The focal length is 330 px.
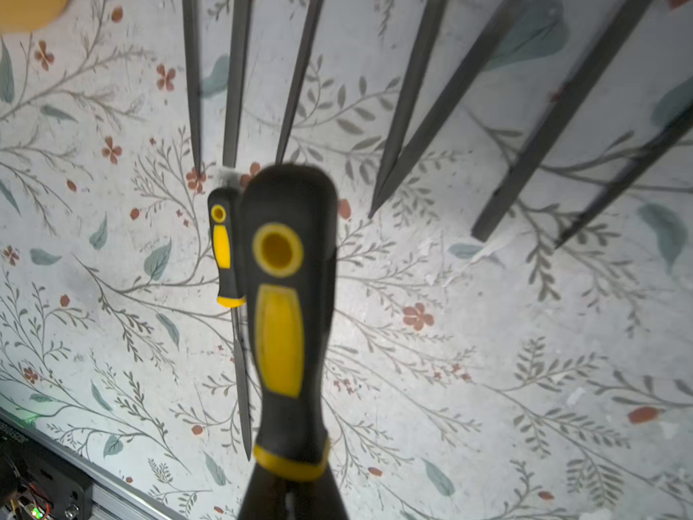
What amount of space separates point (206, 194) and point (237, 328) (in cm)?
7.4

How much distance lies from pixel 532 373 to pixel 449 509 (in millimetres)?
95

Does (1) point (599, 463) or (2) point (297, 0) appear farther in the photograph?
(1) point (599, 463)

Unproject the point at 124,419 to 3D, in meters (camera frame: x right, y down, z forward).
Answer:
(-0.177, 0.119, 0.237)

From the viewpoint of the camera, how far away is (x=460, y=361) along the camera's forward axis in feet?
0.579

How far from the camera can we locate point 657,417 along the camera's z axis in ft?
0.553

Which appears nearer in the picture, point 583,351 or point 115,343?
point 583,351

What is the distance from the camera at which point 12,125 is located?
18.4cm

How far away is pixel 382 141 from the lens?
0.155 metres

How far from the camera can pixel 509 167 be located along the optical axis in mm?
150

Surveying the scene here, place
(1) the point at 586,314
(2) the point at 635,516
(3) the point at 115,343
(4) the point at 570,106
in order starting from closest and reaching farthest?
1. (4) the point at 570,106
2. (1) the point at 586,314
3. (2) the point at 635,516
4. (3) the point at 115,343

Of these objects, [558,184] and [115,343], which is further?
[115,343]

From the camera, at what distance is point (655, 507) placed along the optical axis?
18.0 cm

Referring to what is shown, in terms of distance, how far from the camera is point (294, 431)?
67 millimetres

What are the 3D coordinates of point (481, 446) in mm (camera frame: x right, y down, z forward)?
(70, 93, 188)

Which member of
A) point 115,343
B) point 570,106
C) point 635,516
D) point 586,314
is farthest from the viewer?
point 115,343

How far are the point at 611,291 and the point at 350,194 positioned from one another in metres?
0.116

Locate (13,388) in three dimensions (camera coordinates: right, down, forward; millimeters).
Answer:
(-303, 109, 256)

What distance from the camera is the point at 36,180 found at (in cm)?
19.2

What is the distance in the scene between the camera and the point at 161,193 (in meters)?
0.180

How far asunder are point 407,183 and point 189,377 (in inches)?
7.16

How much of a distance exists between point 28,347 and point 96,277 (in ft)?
0.370
